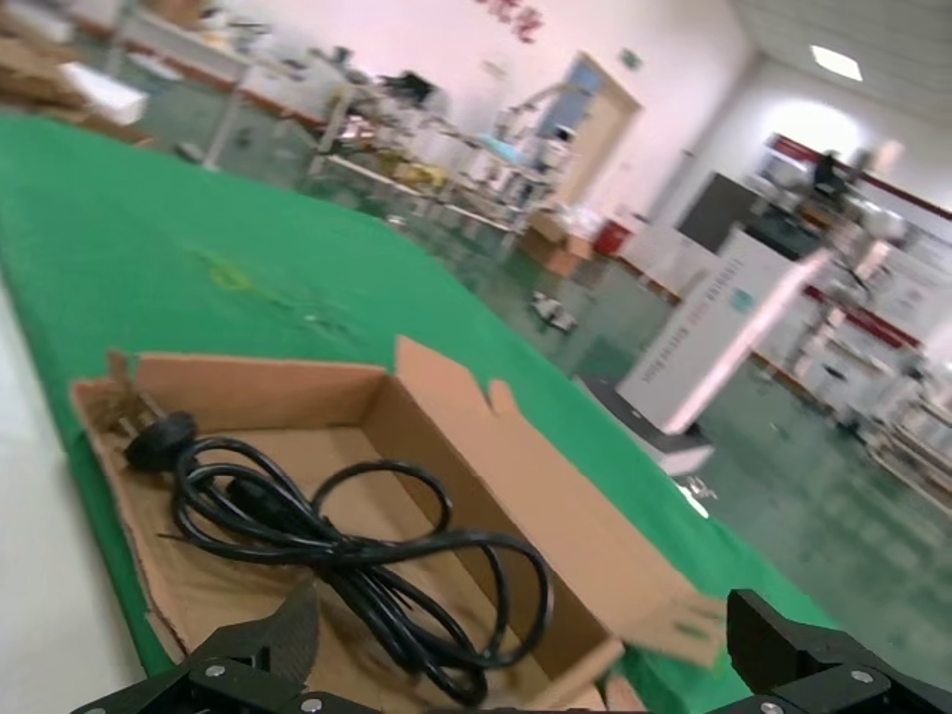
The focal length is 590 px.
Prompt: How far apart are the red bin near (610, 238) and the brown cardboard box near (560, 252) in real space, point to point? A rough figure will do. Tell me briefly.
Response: Straight line: 137 cm.

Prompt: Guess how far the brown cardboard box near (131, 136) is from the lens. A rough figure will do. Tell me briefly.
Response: The camera is 154 cm from the brown cardboard box near (131, 136).

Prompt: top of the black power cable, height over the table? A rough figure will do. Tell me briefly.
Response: Its top is 6 cm up.

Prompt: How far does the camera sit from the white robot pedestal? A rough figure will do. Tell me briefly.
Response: 219 cm or so.

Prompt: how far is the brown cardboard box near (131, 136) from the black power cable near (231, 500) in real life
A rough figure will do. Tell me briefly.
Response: Somewhere around 162 cm.

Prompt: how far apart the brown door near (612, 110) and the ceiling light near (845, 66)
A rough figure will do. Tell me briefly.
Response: Just about 230 cm.

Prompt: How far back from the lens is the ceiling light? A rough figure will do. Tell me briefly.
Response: 576 cm.

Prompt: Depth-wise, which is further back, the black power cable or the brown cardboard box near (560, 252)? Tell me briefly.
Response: I think the brown cardboard box.

